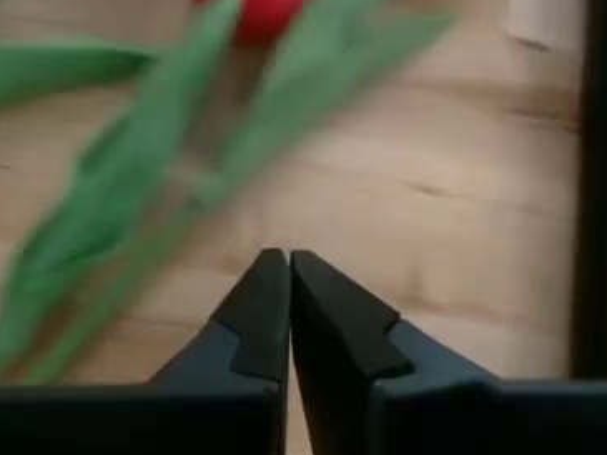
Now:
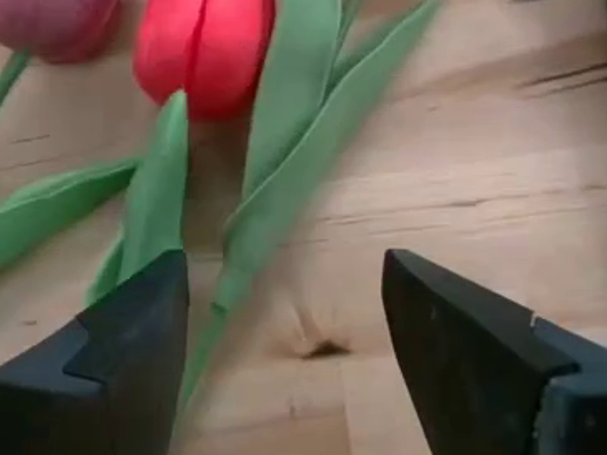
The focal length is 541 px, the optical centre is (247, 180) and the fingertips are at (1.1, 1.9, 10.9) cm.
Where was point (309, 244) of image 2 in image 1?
[284, 181]
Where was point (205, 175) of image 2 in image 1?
[215, 94]
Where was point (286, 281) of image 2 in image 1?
[257, 204]
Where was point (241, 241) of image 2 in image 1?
[235, 150]
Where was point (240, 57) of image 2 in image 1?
out of view
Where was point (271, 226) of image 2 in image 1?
[263, 147]
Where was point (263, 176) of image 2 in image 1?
[275, 96]
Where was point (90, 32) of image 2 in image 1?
out of view
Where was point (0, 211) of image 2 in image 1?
[24, 45]
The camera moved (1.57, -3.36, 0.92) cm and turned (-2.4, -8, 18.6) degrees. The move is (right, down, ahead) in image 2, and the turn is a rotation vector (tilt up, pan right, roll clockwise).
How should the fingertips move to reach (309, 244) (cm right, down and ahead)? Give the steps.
In image 1: (284, 181)
Lens distortion: small
With the camera's turn undone = (284, 181) rotated by (2.4, 8, -18.6) degrees = (355, 134)
Disparity in y = 134 - 244 = -110 px
Pixels from centre = 134 - 180 = -46 px
Depth = (focal length · move down - pixels from centre · move ahead) / disparity = (541 · (-3.36) - (-46) · 0.92) / (-110) = (-1817.76 - (-42.32)) / (-110) = -1775.44 / (-110) = 16.1 cm
Right of the camera = (x - centre x) · depth / focal length = (309 - 247) · 16.1 / 541 = 1.8 cm
Down from the camera = (y - centre y) · depth / focal length = (244 - 180) · 16.1 / 541 = 1.9 cm
Offset = (right, down, depth) - fingertips = (1.8, 1.9, 16.1) - (1.1, 1.9, 10.9) = (0.7, 0.0, 5.2) cm
Is that point where the fingertips would close? no
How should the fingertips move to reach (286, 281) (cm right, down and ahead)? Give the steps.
In image 1: (257, 204)
Lens distortion: small
With the camera's turn undone = (257, 204) rotated by (2.4, 8, -18.6) degrees = (335, 165)
Disparity in y = 165 - 281 = -116 px
Pixels from centre = 165 - 180 = -15 px
Depth = (focal length · move down - pixels from centre · move ahead) / disparity = (541 · (-3.36) - (-15) · 0.92) / (-116) = (-1817.76 - (-13.8)) / (-116) = -1803.96 / (-116) = 15.6 cm
Right of the camera = (x - centre x) · depth / focal length = (286 - 247) · 15.6 / 541 = 1.1 cm
Down from the camera = (y - centre y) · depth / focal length = (281 - 180) · 15.6 / 541 = 2.9 cm
Offset = (right, down, depth) - fingertips = (1.1, 2.9, 15.6) - (1.1, 1.9, 10.9) = (0.0, 1.0, 4.7) cm
Is that point where the fingertips would close? no
